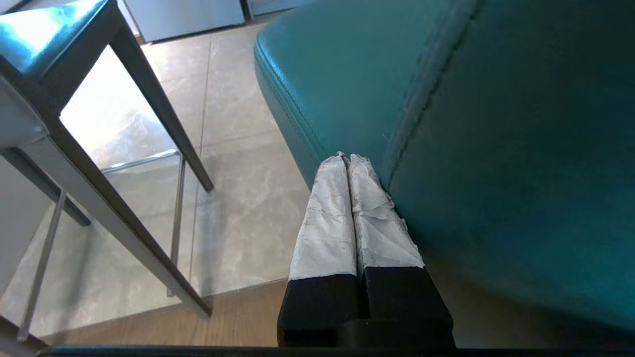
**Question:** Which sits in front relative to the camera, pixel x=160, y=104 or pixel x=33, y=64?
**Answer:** pixel x=33, y=64

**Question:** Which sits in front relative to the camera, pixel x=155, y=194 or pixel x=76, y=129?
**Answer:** pixel x=155, y=194

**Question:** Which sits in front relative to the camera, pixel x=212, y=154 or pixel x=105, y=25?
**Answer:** pixel x=105, y=25

